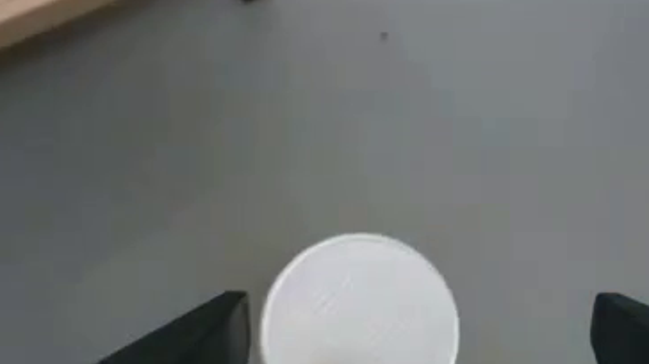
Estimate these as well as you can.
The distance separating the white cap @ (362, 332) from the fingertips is 1.1 in.
